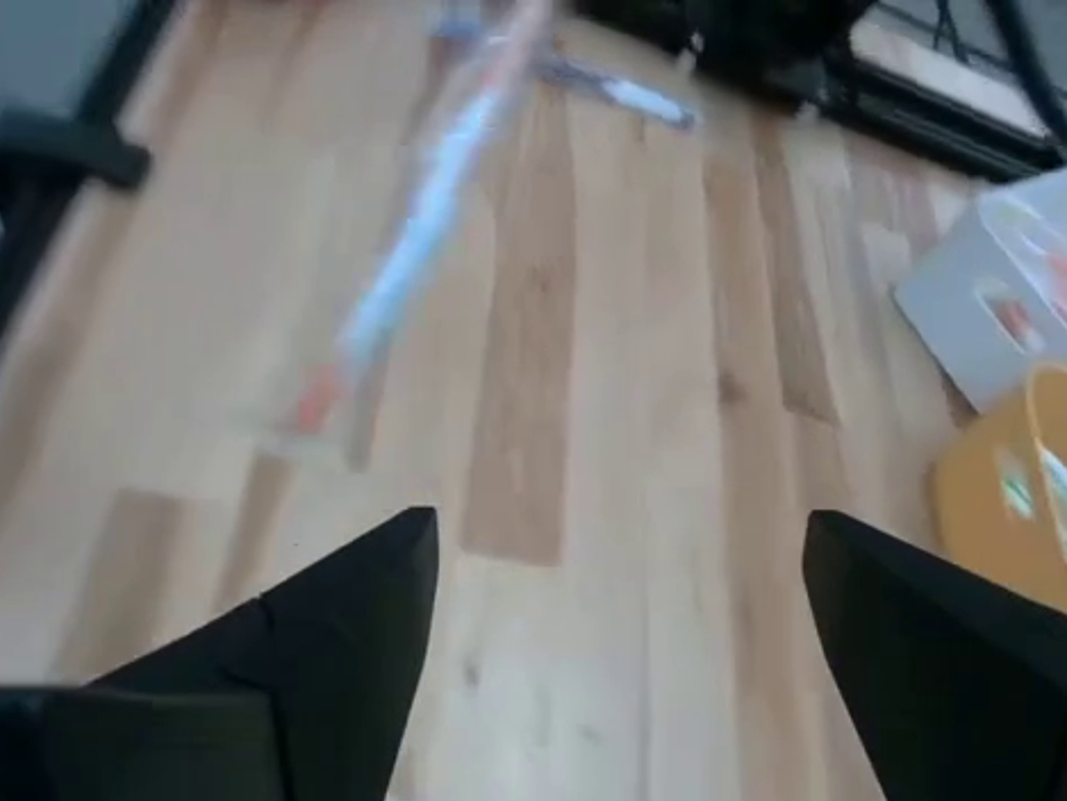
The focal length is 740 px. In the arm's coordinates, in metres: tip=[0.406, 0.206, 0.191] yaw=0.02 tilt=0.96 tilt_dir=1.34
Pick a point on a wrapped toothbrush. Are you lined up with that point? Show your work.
Wrapped toothbrush: pixel (403, 228)
Going straight down, the gripper lands at: (399, 735)
Gap right in the image ≈ -0.026 m
Gap up in the image ≈ 0.237 m
Image right, in the arm's axes = (cos(yaw), sin(yaw)) = (cos(0.02), sin(0.02)) = (1.000, 0.020)
Image up, in the arm's axes = (-sin(yaw), cos(yaw)) = (-0.020, 1.000)
Move = gap right × image right + gap up × image up = -0.026 × (1.000, 0.020) + 0.237 × (-0.020, 1.000) = (-0.031, 0.236) m
Target = tip + move = (0.406, 0.206) + (-0.031, 0.236) = (0.375, 0.442) m
Length of the move = √((-0.031)² + 0.236²) = 0.238 m
Lined up (within 0.02 m)? 0.238 ≥ 0.02, so no
